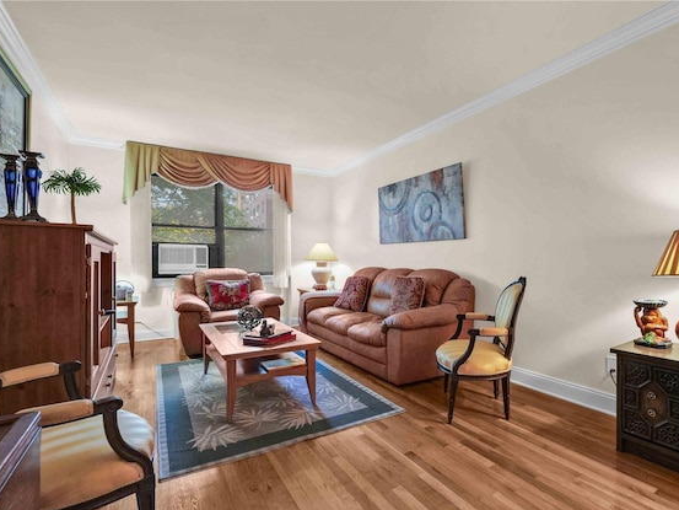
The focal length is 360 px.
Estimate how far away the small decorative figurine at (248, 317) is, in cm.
291.0
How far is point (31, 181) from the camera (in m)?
1.96
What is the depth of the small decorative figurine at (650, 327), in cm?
208.2
